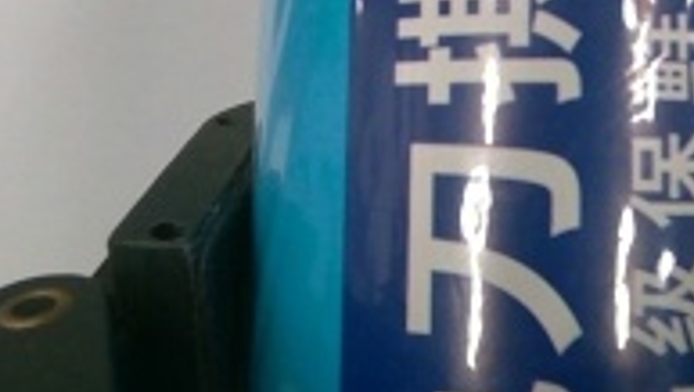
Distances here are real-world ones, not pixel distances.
distance from point (426, 390) to point (19, 221) ... 8 inches
depth reading for point (249, 249) ... 3 inches
point (170, 55) range from camera ... 10 inches
point (19, 221) depth (from camera) ... 10 inches
depth of point (303, 102) ... 3 inches
